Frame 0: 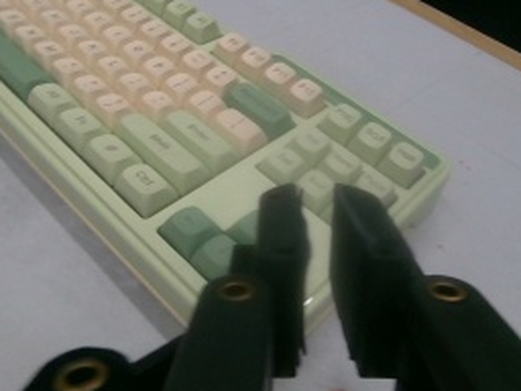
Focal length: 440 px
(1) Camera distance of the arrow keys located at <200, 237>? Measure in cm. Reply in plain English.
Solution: The photo places the arrow keys located at <200, 237> at a depth of 17.2 cm.
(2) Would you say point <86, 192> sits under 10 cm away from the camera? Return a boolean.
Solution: False
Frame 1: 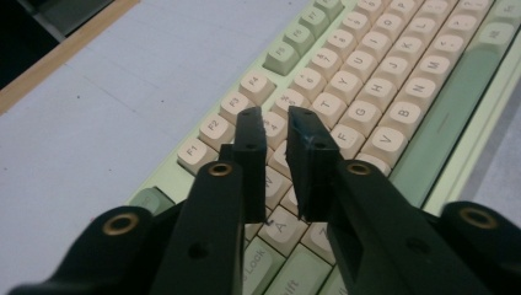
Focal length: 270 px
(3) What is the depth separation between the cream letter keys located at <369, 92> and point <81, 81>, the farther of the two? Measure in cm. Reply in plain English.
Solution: Depth-wise, point <81, 81> exceeds the cream letter keys located at <369, 92> by 13.2 cm.
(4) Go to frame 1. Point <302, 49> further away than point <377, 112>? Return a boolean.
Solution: True
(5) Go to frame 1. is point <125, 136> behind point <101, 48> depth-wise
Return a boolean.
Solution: False
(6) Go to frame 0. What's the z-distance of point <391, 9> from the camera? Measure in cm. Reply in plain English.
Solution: The depth of point <391, 9> is 44.1 cm.
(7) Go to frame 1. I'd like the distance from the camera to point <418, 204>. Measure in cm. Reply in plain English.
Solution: Looking through the camera, point <418, 204> is about 12.0 cm away.
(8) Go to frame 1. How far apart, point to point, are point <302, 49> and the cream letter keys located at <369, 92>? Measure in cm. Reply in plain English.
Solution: The actual distance between point <302, 49> and the cream letter keys located at <369, 92> is close to 5.4 cm.
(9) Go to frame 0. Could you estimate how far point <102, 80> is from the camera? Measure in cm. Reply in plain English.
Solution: Looking through the camera, point <102, 80> is about 23.6 cm away.
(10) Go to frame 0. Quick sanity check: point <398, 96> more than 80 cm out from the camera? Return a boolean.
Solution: False
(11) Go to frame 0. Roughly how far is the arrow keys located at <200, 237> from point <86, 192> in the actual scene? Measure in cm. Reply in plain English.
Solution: Straight-line distance, the arrow keys located at <200, 237> to point <86, 192>: 5.5 cm.
